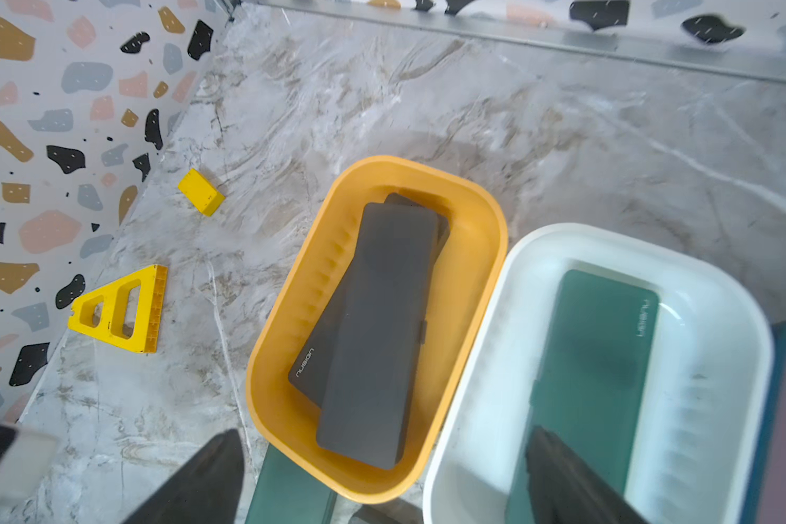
Jaw opening for the black case @ (367, 401)?
A) 68 mm
B) 25 mm
C) 41 mm
=> A
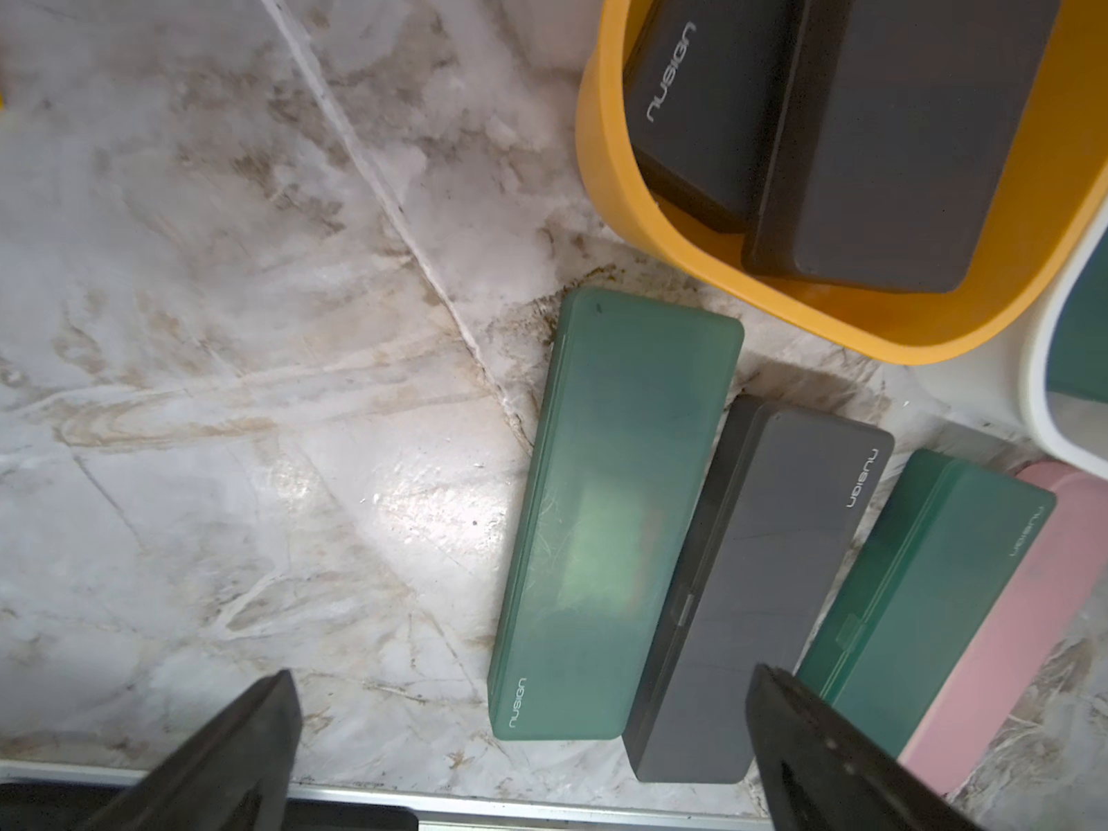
Jaw opening for the green pencil case @ (644, 359)?
A) 110 mm
B) 73 mm
C) 250 mm
D) 166 mm
=> B
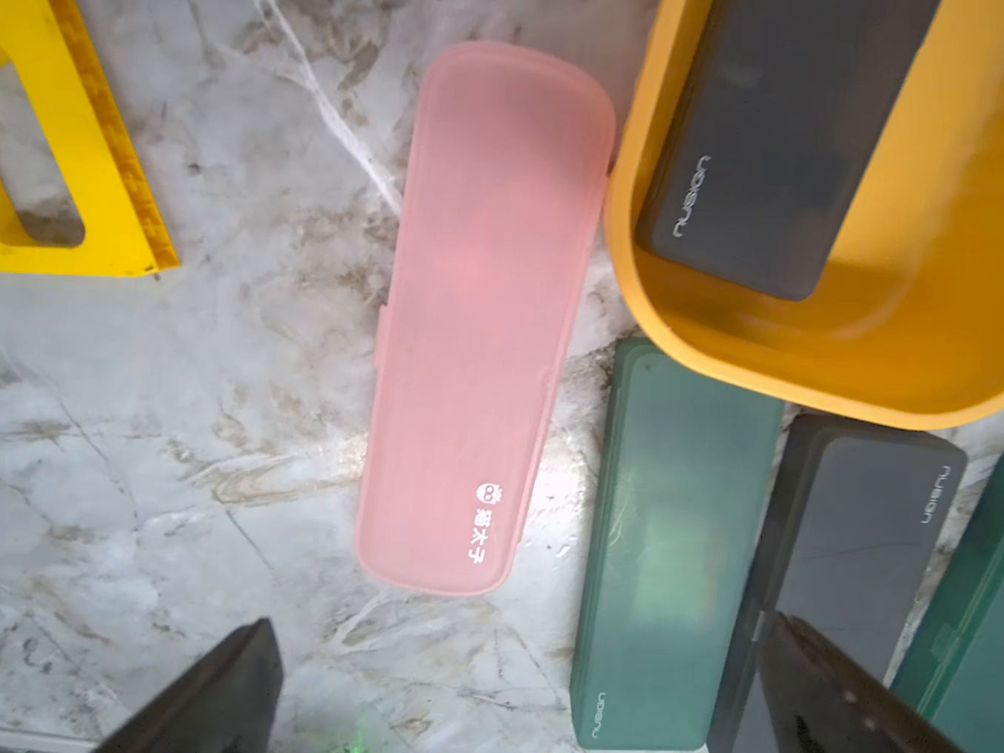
Jaw opening for the pink pencil case @ (515, 124)?
A) 75 mm
B) 112 mm
=> A
